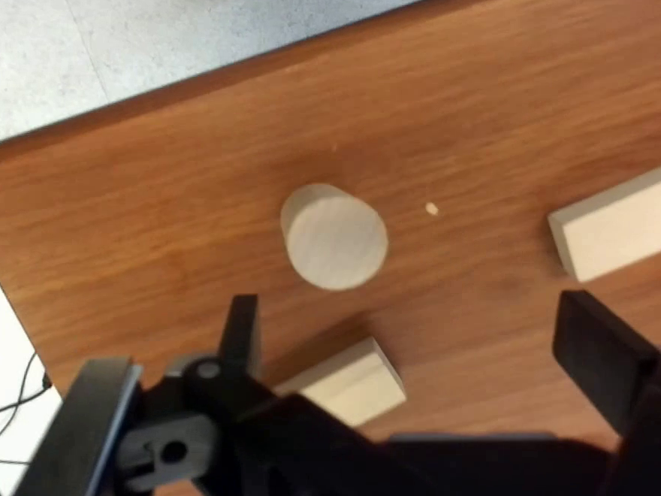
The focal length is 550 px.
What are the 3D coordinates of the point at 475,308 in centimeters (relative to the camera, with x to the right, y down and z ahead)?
(6.6, 2.8, 25.2)

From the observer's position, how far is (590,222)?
0.731ft

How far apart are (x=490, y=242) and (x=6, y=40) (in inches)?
39.15

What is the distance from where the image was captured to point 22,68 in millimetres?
948

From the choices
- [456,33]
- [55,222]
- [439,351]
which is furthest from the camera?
[439,351]

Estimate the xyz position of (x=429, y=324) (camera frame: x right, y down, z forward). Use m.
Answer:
(0.045, 0.035, 0.255)

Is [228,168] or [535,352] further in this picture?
[535,352]

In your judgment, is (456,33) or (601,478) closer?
(601,478)

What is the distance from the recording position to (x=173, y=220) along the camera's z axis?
0.768 ft

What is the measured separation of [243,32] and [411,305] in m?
0.793

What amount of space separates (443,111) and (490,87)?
2.0 cm

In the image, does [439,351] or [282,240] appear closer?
[282,240]

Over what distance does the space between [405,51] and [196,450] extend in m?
0.162

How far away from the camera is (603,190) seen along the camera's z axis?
0.767 ft

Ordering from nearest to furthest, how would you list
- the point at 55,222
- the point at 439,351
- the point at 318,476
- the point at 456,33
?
the point at 318,476, the point at 456,33, the point at 55,222, the point at 439,351

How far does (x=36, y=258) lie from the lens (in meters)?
0.239

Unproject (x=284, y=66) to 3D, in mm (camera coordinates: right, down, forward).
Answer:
(-18, -70, 213)

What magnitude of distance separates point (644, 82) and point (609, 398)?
0.460 ft

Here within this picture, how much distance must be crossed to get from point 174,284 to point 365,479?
0.605 ft

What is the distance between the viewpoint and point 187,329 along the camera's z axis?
0.253m

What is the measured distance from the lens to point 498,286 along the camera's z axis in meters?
0.249

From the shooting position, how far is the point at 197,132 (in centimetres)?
22.1

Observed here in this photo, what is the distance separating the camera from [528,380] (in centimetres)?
26.6
